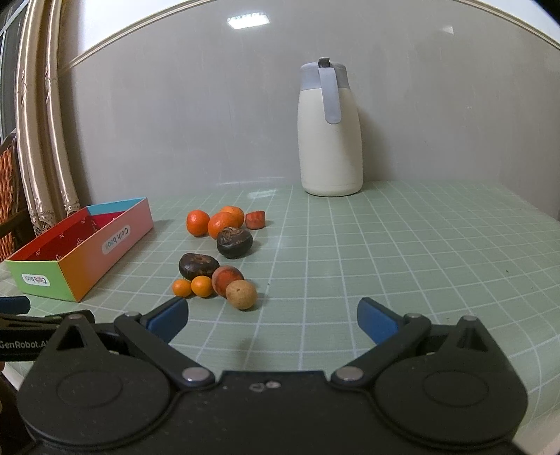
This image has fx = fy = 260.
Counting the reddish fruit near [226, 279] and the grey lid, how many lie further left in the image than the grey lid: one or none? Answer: one
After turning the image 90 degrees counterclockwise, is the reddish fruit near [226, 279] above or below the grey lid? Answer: below
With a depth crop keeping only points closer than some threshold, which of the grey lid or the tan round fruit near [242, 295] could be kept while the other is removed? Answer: the tan round fruit
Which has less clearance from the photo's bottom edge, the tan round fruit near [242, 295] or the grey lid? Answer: the tan round fruit
